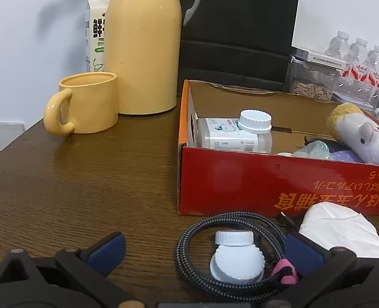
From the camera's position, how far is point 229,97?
1.268 feet

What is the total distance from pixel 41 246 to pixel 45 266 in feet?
0.392

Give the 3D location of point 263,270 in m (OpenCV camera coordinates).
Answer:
(0.051, 0.081, 0.156)

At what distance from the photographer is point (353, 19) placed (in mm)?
490

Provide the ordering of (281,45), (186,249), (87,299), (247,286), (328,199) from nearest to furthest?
(87,299), (247,286), (186,249), (328,199), (281,45)

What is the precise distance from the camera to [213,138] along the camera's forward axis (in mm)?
273

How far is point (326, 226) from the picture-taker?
0.175m

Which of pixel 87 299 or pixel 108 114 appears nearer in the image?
pixel 87 299

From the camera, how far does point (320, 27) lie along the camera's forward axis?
52.3cm

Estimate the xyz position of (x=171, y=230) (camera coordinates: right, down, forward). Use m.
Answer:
(-0.016, 0.063, 0.202)

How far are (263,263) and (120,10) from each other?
1.278 ft

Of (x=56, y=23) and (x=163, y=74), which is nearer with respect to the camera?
(x=163, y=74)

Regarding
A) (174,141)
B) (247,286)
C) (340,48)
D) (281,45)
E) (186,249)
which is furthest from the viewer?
(340,48)

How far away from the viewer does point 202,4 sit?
457mm

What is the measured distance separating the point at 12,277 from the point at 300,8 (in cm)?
69.5

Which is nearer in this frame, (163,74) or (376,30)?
(163,74)

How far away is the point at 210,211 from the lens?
0.214 m

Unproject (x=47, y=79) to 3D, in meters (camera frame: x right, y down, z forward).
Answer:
(-0.442, -0.236, 0.664)

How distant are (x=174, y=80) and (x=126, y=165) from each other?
21.3 cm

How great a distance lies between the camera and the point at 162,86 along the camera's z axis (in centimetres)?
41.4

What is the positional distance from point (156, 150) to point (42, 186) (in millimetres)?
150

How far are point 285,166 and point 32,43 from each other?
2.589 feet

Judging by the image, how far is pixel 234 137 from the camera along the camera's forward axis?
275mm
